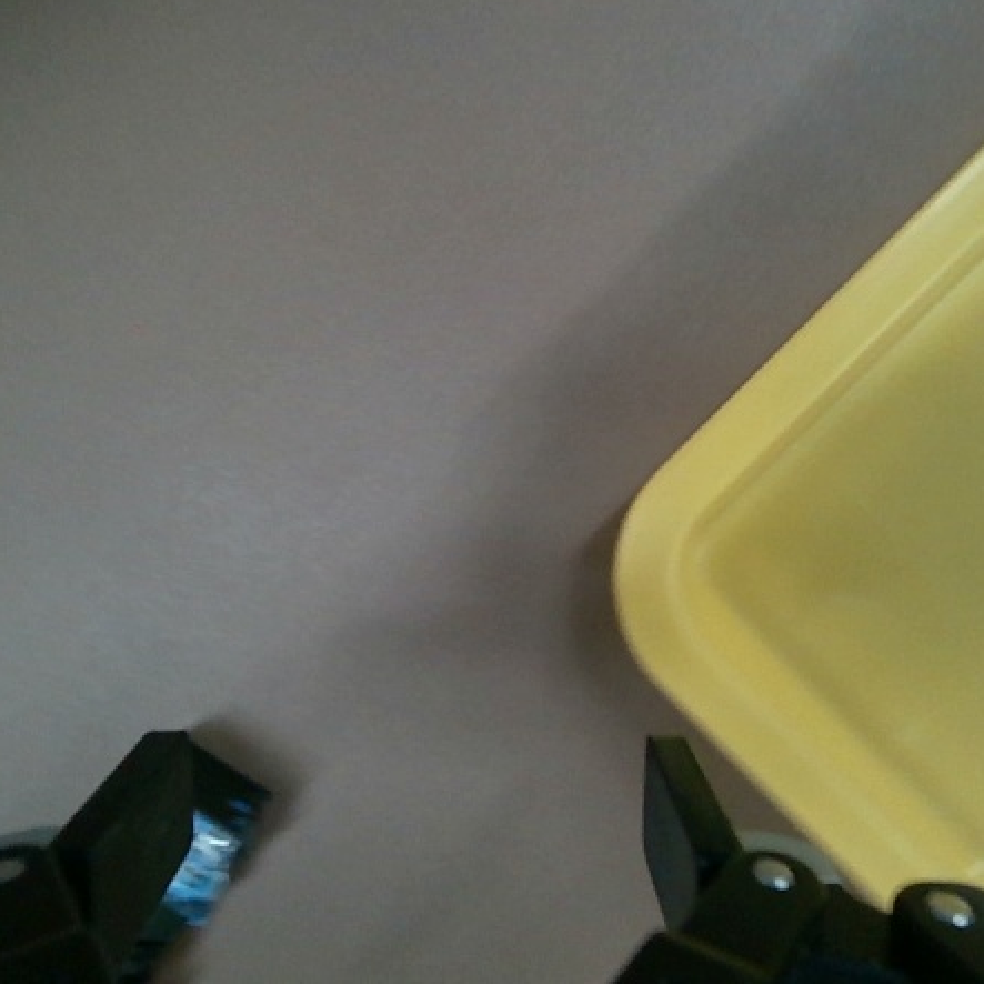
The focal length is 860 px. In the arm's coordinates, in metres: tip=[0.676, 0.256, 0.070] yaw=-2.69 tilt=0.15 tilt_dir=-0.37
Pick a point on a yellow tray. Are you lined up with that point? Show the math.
Yellow tray: pixel (905, 574)
Going straight down, the gripper lands at: (469, 667)
Gap right in the image ≈ 0.116 m
Gap up in the image ≈ 0.027 m
Image right, in the arm's axes = (cos(yaw), sin(yaw)) = (cos(-2.69), sin(-2.69)) = (-0.900, -0.436)
Image up, in the arm's axes = (-sin(yaw), cos(yaw)) = (0.436, -0.900)
Move = gap right × image right + gap up × image up = 0.116 × (-0.900, -0.436) + 0.027 × (0.436, -0.900) = (-0.093, -0.075) m
New position = tip + move = (0.676, 0.256) + (-0.093, -0.075) = (0.583, 0.181) m
Distance to move = √((-0.093)² + (-0.075)²) = 0.119 m
Lined up (within 0.02 m)? 0.119 ≥ 0.02, so no
